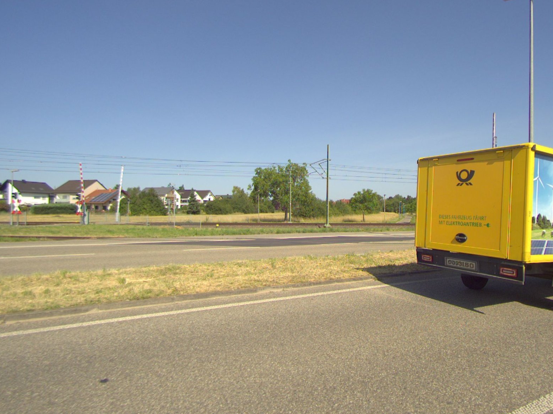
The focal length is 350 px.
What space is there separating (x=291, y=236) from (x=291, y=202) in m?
33.9

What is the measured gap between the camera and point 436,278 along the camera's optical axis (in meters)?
4.10

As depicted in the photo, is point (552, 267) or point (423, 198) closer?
point (423, 198)

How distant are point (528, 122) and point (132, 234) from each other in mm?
18959

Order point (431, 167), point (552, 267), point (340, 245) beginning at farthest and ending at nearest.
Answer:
point (340, 245) → point (552, 267) → point (431, 167)

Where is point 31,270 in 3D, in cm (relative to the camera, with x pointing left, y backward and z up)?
(577, -848, -145)

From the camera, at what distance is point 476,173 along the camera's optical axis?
382 centimetres

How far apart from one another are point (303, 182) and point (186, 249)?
40.3 m

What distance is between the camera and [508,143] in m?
4.05

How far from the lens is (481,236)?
13.0 ft

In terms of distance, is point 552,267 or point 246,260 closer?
point 552,267

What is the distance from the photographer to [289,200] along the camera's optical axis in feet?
169

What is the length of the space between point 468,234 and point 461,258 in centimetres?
27

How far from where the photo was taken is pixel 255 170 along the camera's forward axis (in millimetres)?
56497

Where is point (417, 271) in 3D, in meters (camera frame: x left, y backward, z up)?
(-1.83, -4.43, -0.81)

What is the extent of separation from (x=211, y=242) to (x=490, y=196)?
1240 cm

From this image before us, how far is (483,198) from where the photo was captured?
395 centimetres

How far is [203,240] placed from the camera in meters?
15.9

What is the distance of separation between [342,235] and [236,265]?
11.5m

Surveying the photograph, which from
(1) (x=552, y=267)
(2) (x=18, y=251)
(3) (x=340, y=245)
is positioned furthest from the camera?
(3) (x=340, y=245)

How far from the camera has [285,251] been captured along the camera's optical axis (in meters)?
12.4

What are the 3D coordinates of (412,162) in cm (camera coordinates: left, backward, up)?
(-180, -453, 57)

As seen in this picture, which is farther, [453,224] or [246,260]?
[246,260]
